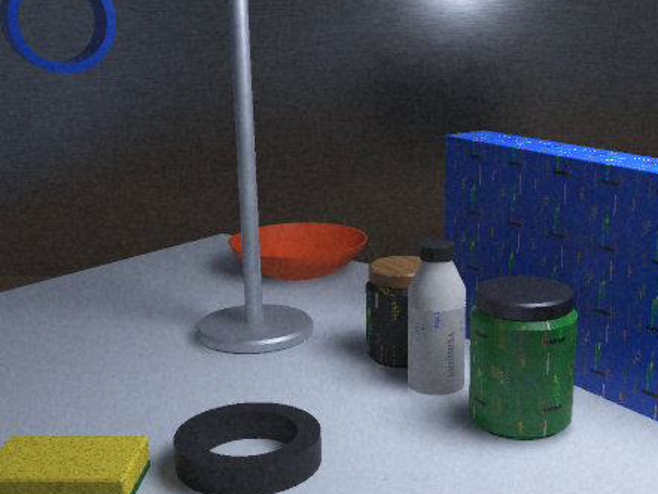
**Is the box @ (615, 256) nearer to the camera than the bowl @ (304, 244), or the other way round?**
box

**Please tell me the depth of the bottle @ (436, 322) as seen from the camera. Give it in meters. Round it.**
0.81

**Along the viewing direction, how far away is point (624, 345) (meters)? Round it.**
0.78

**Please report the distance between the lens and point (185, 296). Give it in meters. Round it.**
1.13

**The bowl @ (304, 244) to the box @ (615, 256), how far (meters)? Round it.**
0.58

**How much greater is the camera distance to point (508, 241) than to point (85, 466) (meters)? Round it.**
0.22

